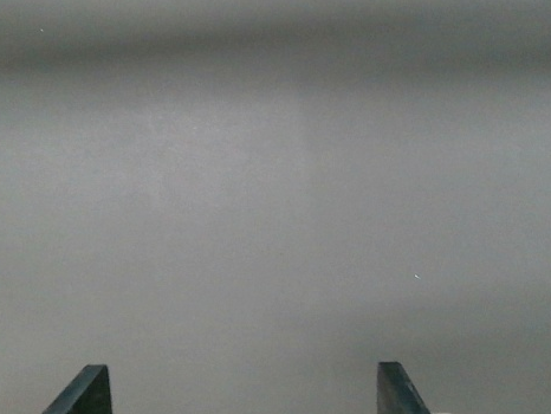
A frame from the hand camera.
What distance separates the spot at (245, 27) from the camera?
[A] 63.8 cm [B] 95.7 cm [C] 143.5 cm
[A] 63.8 cm
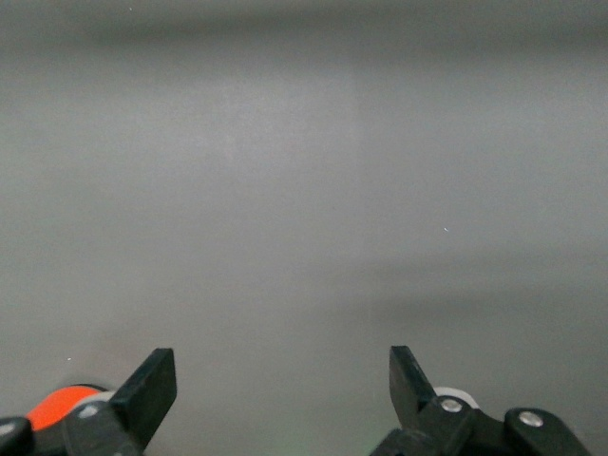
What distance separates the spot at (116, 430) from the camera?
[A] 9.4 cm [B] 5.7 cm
[A] 9.4 cm
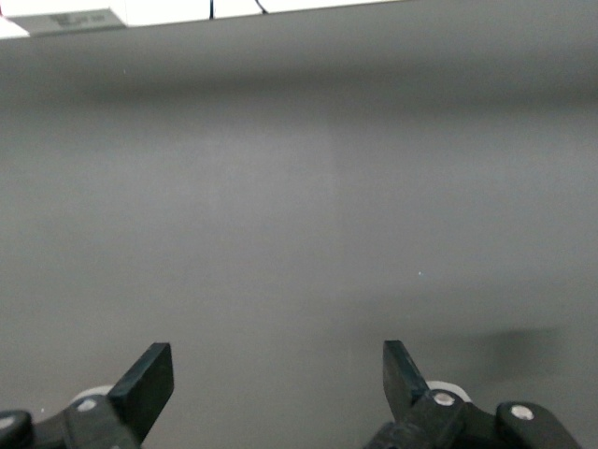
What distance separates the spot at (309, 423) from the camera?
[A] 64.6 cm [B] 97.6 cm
[A] 64.6 cm
